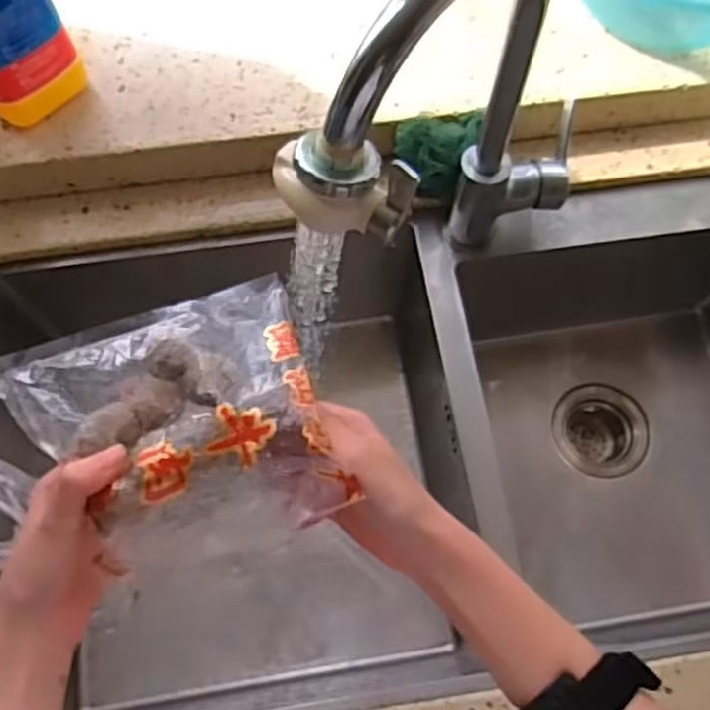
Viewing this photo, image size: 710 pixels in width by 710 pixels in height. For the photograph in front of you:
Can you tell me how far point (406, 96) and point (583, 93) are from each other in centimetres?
16.9

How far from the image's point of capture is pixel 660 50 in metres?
0.701

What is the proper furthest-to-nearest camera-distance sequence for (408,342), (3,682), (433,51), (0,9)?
(408,342)
(433,51)
(0,9)
(3,682)

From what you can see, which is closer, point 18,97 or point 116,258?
point 18,97

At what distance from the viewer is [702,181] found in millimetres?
725

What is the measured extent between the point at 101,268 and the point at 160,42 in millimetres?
225

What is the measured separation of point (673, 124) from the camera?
2.396ft

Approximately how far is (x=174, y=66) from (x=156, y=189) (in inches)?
4.60

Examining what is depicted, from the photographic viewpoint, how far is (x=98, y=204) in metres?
0.695

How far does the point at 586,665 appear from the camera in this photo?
14.23 inches

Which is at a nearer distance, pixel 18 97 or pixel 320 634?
pixel 18 97

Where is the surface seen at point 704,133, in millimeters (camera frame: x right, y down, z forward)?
(357, -227, 732)

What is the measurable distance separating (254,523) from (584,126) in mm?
532

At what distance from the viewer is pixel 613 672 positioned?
1.189 feet

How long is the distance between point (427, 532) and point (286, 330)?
0.432 ft

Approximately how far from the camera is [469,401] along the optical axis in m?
0.641

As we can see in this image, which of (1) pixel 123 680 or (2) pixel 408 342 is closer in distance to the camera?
(1) pixel 123 680

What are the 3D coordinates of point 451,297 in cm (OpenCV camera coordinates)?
(9.1, -5.4, 67.9)

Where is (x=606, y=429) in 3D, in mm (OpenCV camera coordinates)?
(308, 91, 893)

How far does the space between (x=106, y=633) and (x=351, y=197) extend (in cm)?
57.1

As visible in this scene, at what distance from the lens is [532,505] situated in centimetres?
79.6

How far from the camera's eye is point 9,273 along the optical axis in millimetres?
690

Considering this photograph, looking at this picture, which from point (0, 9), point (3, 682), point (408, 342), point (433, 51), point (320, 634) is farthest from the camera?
point (408, 342)
